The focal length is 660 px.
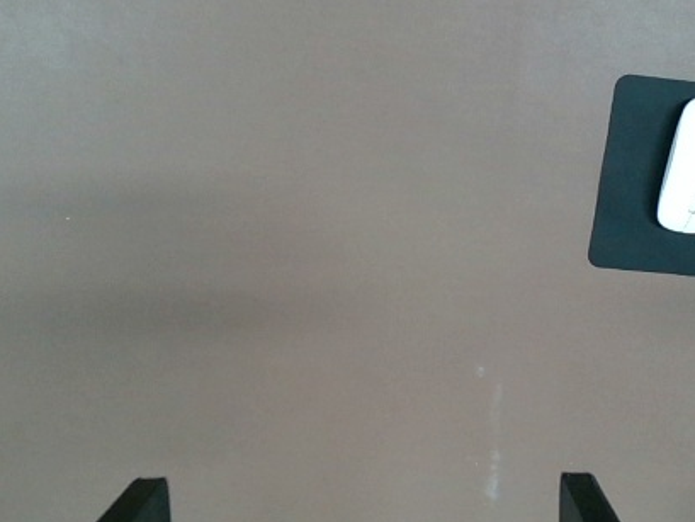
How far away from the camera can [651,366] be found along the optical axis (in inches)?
22.50

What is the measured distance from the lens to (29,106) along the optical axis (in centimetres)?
55.0

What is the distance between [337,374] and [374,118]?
228mm

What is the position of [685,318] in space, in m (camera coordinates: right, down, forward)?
(0.299, 0.051, 0.558)

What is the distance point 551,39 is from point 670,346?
288mm

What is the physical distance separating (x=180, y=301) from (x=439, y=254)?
0.743ft

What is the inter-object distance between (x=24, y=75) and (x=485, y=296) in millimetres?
417

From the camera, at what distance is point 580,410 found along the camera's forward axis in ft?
1.928

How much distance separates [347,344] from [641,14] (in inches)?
14.42

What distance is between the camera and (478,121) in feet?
1.726

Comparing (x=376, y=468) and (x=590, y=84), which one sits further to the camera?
(x=376, y=468)

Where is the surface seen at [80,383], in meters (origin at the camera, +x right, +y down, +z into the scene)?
(-0.236, 0.108, 0.612)

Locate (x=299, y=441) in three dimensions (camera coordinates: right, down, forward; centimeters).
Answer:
(-4.2, 16.4, 61.4)

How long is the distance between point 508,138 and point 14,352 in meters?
0.468

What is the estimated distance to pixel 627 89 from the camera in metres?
0.511

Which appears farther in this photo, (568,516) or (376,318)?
(376,318)

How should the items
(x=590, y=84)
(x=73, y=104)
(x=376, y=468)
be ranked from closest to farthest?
(x=590, y=84), (x=73, y=104), (x=376, y=468)

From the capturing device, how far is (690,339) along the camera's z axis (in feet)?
1.846

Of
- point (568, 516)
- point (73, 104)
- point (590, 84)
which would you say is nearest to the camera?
point (568, 516)

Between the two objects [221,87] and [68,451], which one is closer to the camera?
[221,87]

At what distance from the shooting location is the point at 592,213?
539 millimetres

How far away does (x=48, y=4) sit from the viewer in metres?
0.528

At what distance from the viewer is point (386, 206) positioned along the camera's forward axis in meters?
0.550
